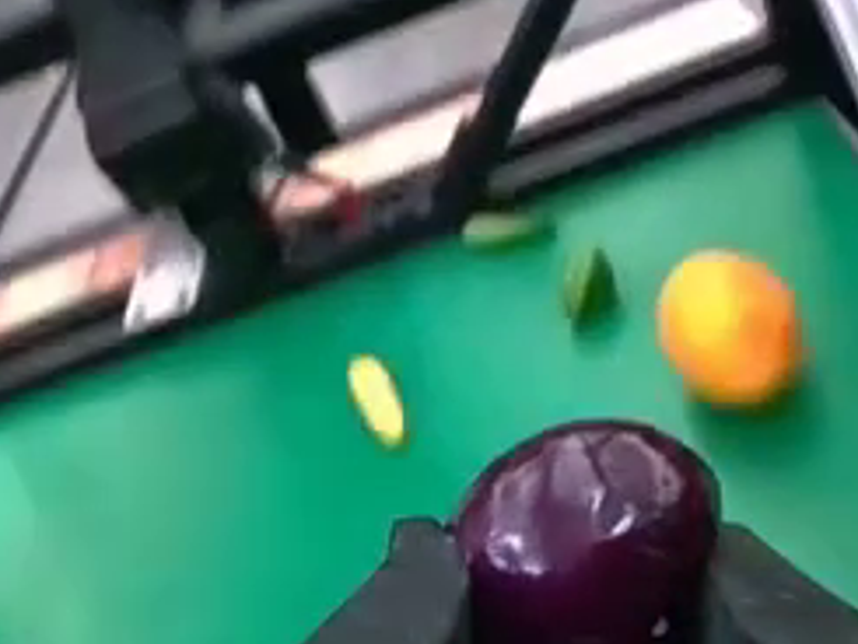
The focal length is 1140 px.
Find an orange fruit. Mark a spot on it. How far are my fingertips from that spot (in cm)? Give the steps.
Where the fingertips would meet: pixel (574, 569), depth ≈ 11.0 cm
Orange fruit: pixel (726, 320), depth ≈ 46.2 cm
Forward = object depth − fingertip depth = 46.2 − 11.0 = 35.2 cm
Right of the fingertips ≈ 9.5 cm
Down from the fingertips ≈ -4.0 cm
Distance = √(forward² + right² + down²) = √(35.2² + 9.5² + (-4.0)²) = 36.7 cm
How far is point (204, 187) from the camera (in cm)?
66.4
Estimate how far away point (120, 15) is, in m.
0.60
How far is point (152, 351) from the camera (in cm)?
70.9
